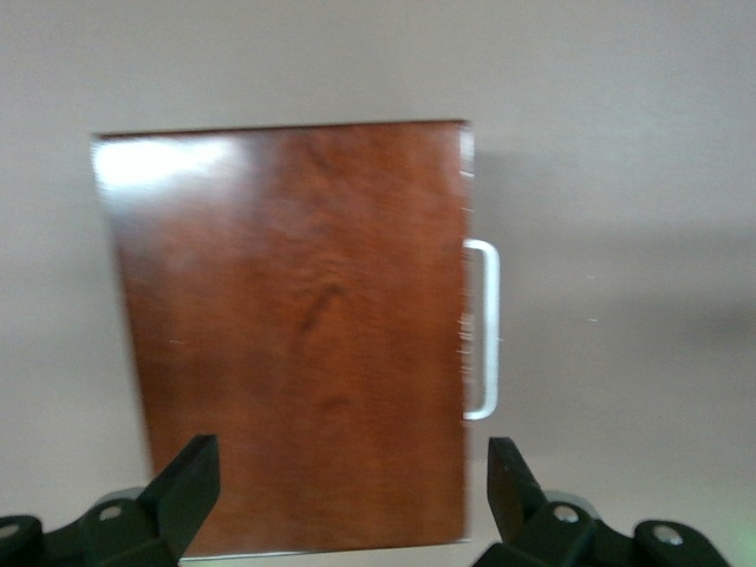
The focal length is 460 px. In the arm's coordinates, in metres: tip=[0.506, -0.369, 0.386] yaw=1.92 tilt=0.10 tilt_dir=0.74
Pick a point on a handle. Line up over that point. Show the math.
Handle: at (487, 248)
Spot straight below the gripper: (359, 328)
Gap right in the picture ≈ 0.152 m
Gap up in the picture ≈ 0.038 m
Picture right, in the arm's axes = (cos(yaw), sin(yaw)) = (cos(1.92), sin(1.92)) = (-0.342, 0.940)
Picture up, in the arm's axes = (-sin(yaw), cos(yaw)) = (-0.940, -0.342)
Move = gap right · picture right + gap up · picture up = 0.152 · (-0.342, 0.940) + 0.038 · (-0.940, -0.342) = (-0.088, 0.130) m
Goal = tip + move = (0.506, -0.369) + (-0.088, 0.130) = (0.418, -0.239) m
Distance to move = √((-0.088)² + 0.130²) = 0.157 m
Already lined up (within 0.02 m)? 0.157 ≥ 0.02, so no
